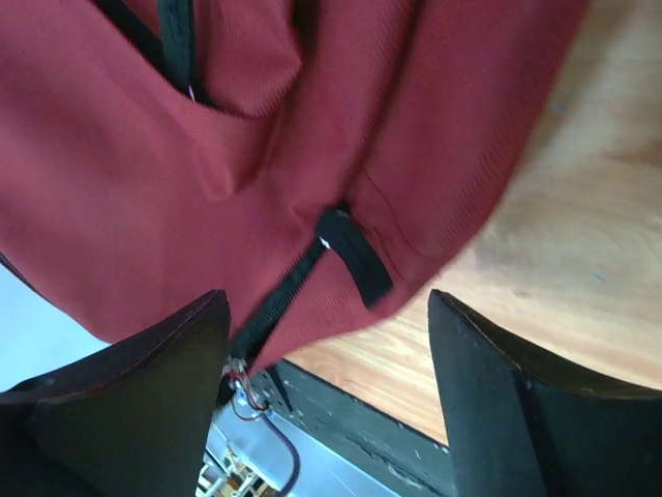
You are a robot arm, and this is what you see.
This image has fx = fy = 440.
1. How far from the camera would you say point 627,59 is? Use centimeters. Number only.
9.2
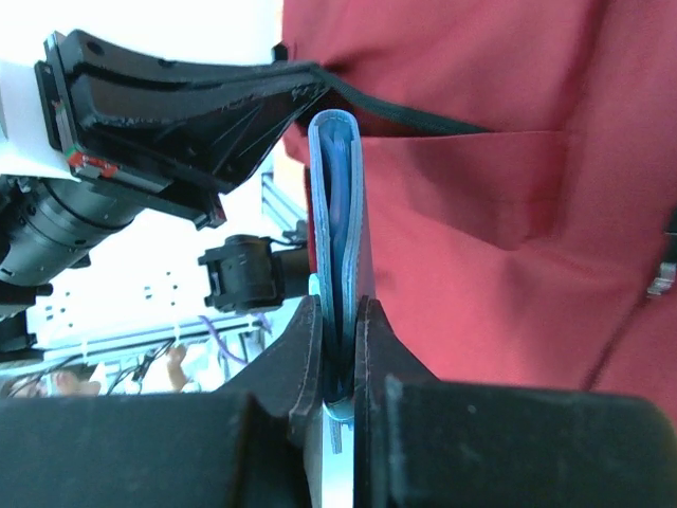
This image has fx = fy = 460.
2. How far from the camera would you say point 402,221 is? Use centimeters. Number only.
30.6
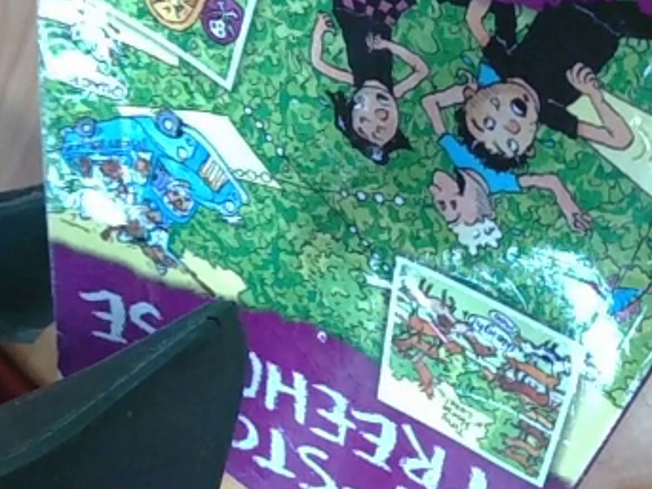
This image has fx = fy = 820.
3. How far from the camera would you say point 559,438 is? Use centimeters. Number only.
14.5
